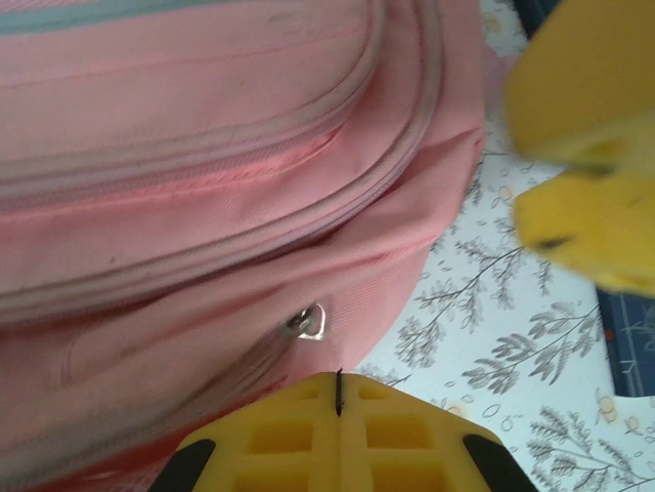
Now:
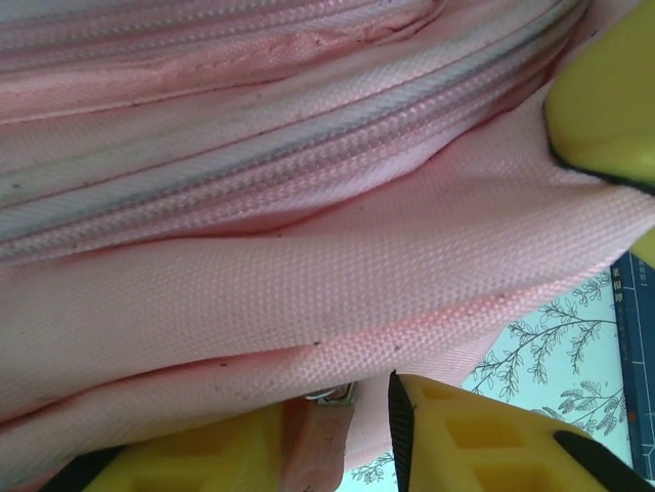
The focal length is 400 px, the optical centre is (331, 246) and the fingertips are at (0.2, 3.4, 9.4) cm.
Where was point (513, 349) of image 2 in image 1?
[473, 275]
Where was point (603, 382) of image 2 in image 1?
[576, 302]
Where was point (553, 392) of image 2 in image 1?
[521, 317]
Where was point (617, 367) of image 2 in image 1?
[590, 285]
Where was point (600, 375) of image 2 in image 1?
[572, 295]
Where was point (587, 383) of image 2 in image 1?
[559, 304]
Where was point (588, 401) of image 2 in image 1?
[561, 323]
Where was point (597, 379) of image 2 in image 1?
[569, 299]
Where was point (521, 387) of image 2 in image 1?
[485, 315]
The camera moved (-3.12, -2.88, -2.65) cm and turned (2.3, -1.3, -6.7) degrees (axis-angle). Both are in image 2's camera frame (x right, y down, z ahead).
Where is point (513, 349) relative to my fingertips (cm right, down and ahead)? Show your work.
Match in image 1: (473, 275)
Lens distortion: small
Corrected for the turn = (473, 275) rotated by (-2.3, 1.3, 6.7) degrees = (479, 309)
Parallax in y = 309 − 349 = -40 px
Pixels from centre = 309 − 246 = 63 px
Depth = (focal length × move down − pixels from centre × move ahead) / parallax = (400 × (-2.88) − 63 × (-2.65)) / (-40) = (-1152 − (-166.95)) / (-40) = -985.05 / (-40) = 24.6 cm
Right of the camera = (x − centre x) × depth / focal length = (513 − 331) × 24.6 / 400 = 11.2 cm
Down from the camera = (y − centre y) × depth / focal length = (349 − 246) × 24.6 / 400 = 6.3 cm
Offset = (right, down, depth) − fingertips = (11.2, 6.3, 24.6) − (0.2, 3.4, 9.4) = (11.0, 2.9, 15.2) cm
If I closed now, would that point be between the fingertips? no
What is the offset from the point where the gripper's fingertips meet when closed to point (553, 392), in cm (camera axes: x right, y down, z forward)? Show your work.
Match in image 1: (521, 317)
Lens distortion: small
Corrected for the turn = (521, 317) rotated by (-2.3, 1.3, 6.7) degrees = (523, 357)
Parallax in y = 357 − 392 = -35 px
Pixels from centre = 357 − 246 = 111 px
Depth = (focal length × move down − pixels from centre × move ahead) / parallax = (400 × (-2.88) − 111 × (-2.65)) / (-35) = (-1152 − (-294.15)) / (-35) = -857.85 / (-35) = 24.5 cm
Right of the camera ≈ 13.8 cm
Down from the camera ≈ 9.0 cm
Offset = (right, down, depth) − fingertips = (13.8, 9.0, 24.5) − (0.2, 3.4, 9.4) = (13.6, 5.6, 15.1) cm
If I closed now, would that point be between the fingertips? no
